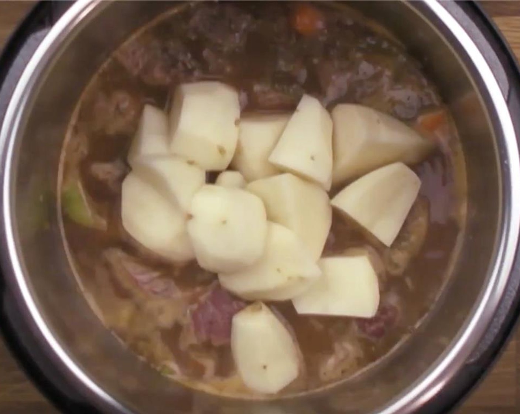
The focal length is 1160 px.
Camera-to-cubed russet potato at x=371, y=141 range in inches? 21.9 inches
How wide do my fingers need to spread to hold the beef chunk at x=157, y=60 in inches? 0.9 inches
What length does the chunk of cooked meat at x=151, y=288 have in inches? 2.0 inches
The beef chunk at x=157, y=60 — how long is it in inches? 1.6 inches
